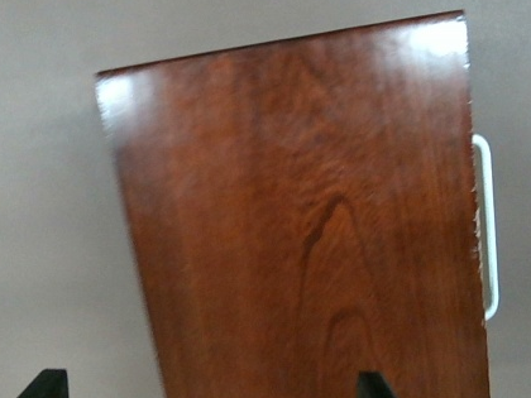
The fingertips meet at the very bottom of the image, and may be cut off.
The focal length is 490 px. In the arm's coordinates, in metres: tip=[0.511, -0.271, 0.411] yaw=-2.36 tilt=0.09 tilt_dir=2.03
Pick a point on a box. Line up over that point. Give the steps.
Box: pixel (302, 244)
Going straight down, the gripper lands at: (237, 247)
Gap right in the image ≈ 0.049 m
Gap up in the image ≈ 0.001 m
Image right, in the arm's axes = (cos(yaw), sin(yaw)) = (cos(-2.36), sin(-2.36)) = (-0.710, -0.704)
Image up, in the arm's axes = (-sin(yaw), cos(yaw)) = (0.704, -0.710)
Move = gap right × image right + gap up × image up = 0.049 × (-0.710, -0.704) + 0.001 × (0.704, -0.710) = (-0.034, -0.035) m
New position = tip + move = (0.511, -0.271) + (-0.034, -0.035) = (0.477, -0.306) m
Length of the move = √((-0.034)² + (-0.035)²) = 0.049 m
Lined up already (within 0.02 m)? 0.049 ≥ 0.02, so no
